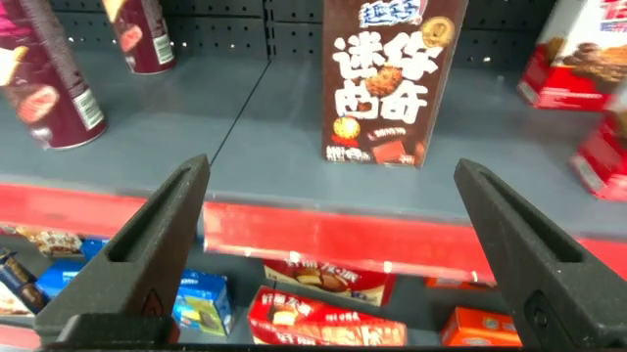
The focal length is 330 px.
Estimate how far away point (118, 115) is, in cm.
35.2
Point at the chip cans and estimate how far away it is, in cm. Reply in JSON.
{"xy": [44, 83], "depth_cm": 26.8}
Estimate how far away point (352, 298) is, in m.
0.59
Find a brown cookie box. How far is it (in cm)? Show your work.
Position in the image: (387, 78)
Edge pixels: (323, 81), (445, 83)
Apparent size = √((445 - 323)² + (83 - 81)²) = 122 px
True size ≈ 8.5 cm
Distance from the camera = focal length × true size / apparent size = 330 × 8.5 / 122 = 23.0 cm
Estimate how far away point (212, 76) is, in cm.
41.7
